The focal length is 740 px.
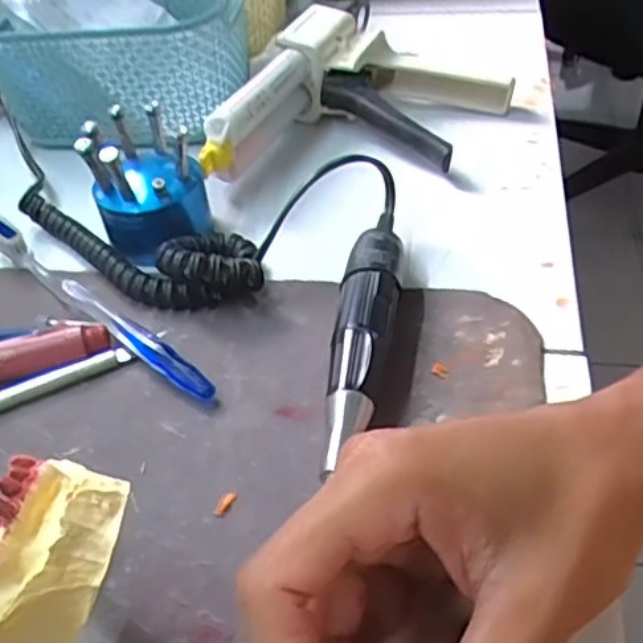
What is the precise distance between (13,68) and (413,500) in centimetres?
40.0

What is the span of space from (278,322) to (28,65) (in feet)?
0.808

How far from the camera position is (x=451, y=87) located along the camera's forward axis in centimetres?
47.8

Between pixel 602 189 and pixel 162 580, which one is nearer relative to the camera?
pixel 162 580

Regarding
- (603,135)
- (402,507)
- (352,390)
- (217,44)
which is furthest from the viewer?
(603,135)

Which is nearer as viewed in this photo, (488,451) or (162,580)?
(488,451)

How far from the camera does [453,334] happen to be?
340 mm

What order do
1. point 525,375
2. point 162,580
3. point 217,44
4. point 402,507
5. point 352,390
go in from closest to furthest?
point 402,507 → point 162,580 → point 352,390 → point 525,375 → point 217,44

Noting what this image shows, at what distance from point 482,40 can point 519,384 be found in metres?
0.426

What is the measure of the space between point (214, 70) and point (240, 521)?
0.968 feet

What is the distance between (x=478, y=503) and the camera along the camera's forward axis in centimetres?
18.9

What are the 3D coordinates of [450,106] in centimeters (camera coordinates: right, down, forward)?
(8.6, -14.3, 49.0)

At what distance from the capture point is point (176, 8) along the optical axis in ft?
1.731

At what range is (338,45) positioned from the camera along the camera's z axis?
1.549 ft

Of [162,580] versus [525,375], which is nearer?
[162,580]

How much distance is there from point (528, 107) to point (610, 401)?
319mm

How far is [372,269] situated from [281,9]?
32.2 cm

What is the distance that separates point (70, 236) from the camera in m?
0.410

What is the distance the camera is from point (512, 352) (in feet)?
1.077

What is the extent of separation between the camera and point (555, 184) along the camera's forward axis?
1.395ft

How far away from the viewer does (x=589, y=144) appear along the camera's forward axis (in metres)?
1.635

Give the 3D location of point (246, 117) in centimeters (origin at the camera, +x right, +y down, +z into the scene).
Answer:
(-4.3, -11.6, 41.8)

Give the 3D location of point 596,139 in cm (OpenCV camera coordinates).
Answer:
(60.9, -40.4, 163.3)
